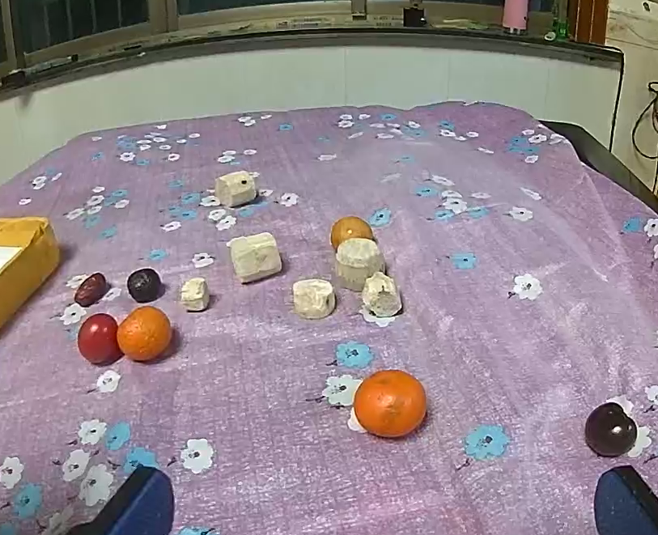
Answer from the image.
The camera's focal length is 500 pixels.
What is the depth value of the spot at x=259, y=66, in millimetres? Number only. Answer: 1333
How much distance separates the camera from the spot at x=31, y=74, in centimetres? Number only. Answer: 133.5
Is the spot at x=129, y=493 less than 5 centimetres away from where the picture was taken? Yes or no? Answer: No.
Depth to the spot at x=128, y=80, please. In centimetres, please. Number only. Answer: 137.2
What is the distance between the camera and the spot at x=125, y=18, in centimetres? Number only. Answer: 145.7
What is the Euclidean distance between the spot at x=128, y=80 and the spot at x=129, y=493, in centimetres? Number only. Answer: 154.2
